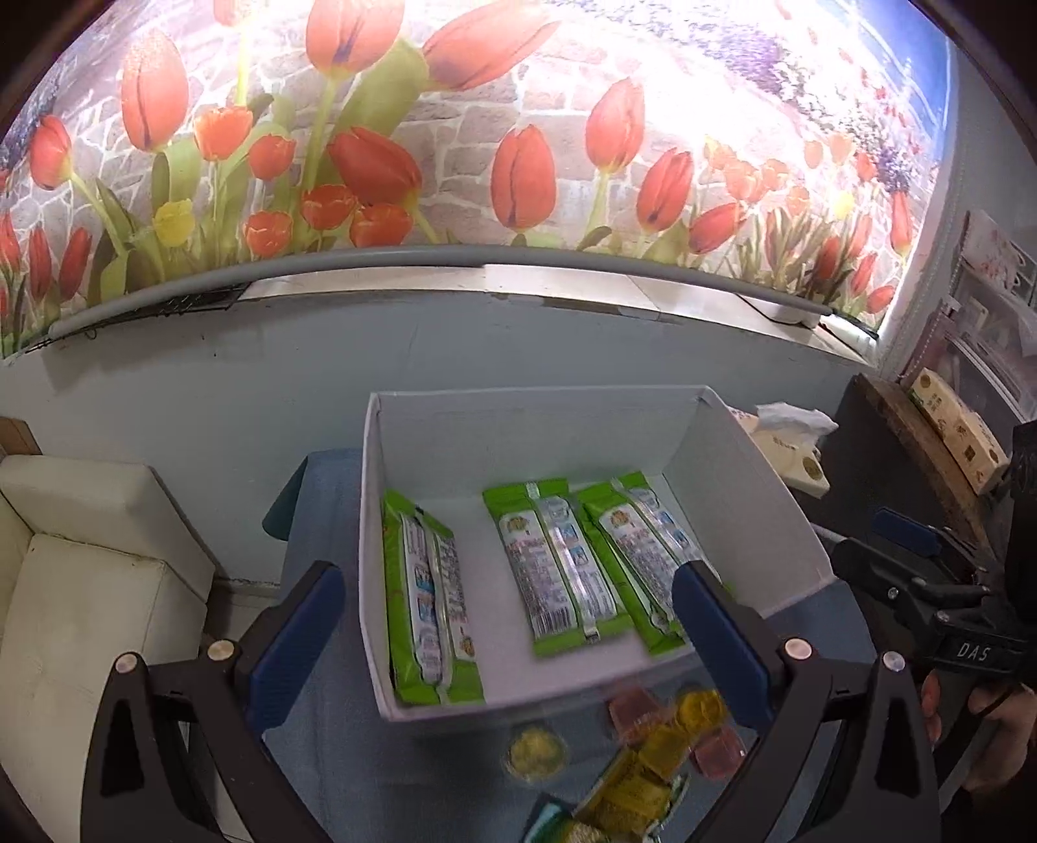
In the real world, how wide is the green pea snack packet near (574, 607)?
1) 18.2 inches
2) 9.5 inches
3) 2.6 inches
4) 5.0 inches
3
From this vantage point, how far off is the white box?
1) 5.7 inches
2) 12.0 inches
2
